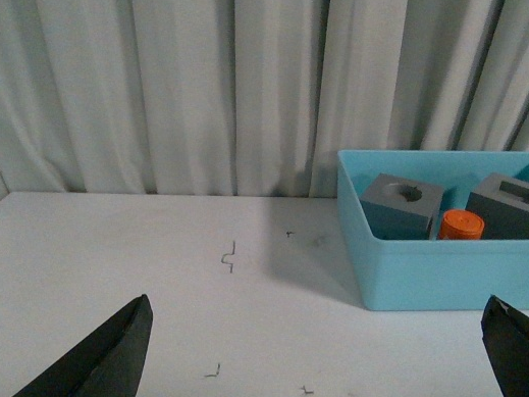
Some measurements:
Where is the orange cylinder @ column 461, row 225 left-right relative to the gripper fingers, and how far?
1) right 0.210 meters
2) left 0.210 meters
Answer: 1
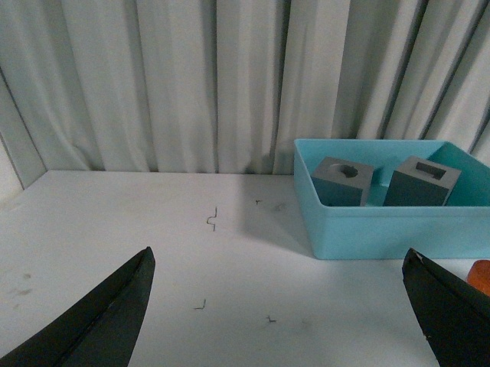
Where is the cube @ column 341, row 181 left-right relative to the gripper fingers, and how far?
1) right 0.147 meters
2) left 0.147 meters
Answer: 1
